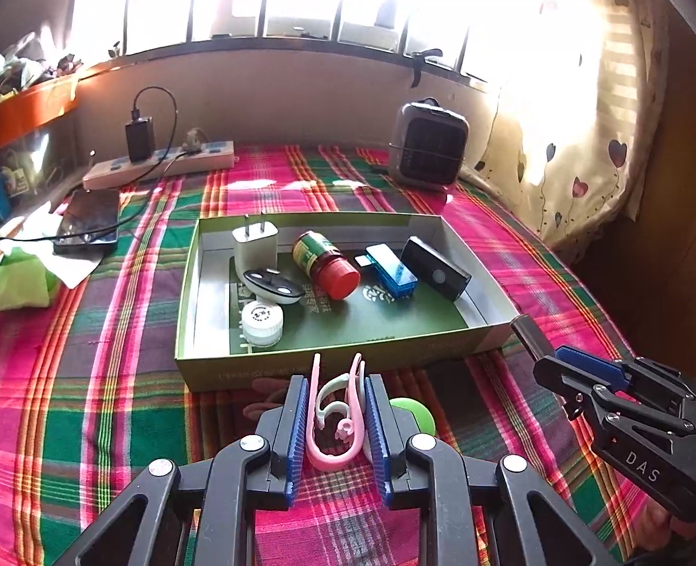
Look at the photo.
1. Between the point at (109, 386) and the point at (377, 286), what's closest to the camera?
point at (109, 386)
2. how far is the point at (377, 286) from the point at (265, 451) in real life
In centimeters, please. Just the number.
19.7
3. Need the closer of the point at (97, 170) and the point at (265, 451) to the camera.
point at (265, 451)
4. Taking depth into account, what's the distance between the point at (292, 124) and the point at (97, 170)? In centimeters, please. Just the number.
37.2
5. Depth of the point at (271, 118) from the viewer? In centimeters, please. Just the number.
51.4
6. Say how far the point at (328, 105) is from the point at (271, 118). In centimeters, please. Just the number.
11.4
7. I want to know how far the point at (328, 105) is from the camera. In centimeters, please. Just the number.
52.5
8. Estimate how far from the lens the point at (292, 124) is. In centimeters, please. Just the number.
53.3
